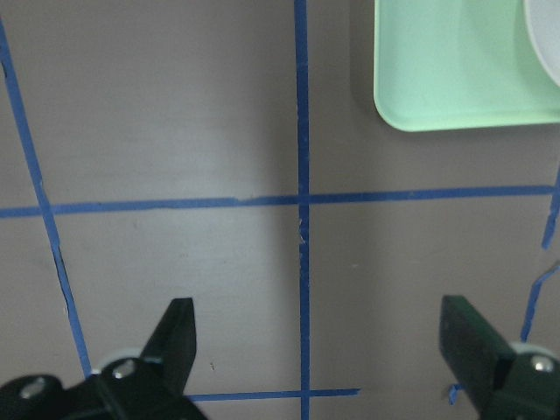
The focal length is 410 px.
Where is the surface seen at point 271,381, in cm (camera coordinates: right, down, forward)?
(-1.7, 19.3, 45.5)

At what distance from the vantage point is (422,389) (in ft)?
1.535

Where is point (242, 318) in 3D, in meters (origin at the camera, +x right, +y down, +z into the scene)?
(-0.046, 0.114, 0.423)

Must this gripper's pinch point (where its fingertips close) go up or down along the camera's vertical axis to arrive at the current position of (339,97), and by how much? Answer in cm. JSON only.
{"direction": "up", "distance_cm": 13.3}

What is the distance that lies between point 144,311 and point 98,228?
0.097 m

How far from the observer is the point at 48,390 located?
0.092 m

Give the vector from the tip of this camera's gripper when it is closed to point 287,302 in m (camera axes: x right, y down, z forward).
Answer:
(-0.011, 0.057, 0.259)

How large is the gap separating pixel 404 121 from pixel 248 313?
24.1cm

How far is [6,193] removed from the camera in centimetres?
37.1

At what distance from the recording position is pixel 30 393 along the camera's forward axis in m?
0.090

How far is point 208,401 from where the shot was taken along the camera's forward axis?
1.514ft

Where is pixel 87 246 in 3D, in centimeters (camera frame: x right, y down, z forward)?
(-19.1, 3.6, 39.1)

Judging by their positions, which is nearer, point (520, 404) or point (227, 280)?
point (520, 404)

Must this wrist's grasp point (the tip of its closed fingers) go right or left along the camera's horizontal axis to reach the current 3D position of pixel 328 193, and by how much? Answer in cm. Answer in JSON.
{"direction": "right", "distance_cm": 2.7}

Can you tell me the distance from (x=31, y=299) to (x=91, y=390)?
15.09 inches

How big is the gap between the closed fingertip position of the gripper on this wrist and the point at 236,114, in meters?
0.232

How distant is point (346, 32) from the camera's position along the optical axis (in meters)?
0.329

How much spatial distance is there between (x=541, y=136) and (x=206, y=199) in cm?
30.7

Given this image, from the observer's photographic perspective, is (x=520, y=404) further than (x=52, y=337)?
No

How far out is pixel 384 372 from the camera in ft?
1.499

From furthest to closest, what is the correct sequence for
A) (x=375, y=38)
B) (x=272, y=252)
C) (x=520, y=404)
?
(x=272, y=252), (x=375, y=38), (x=520, y=404)

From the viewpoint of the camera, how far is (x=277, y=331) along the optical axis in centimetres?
43.0

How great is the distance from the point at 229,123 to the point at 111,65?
105mm

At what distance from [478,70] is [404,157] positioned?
92 millimetres

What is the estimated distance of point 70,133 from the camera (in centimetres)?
35.3

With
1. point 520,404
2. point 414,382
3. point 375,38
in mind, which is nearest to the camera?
point 520,404

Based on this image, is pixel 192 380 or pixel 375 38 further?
pixel 192 380
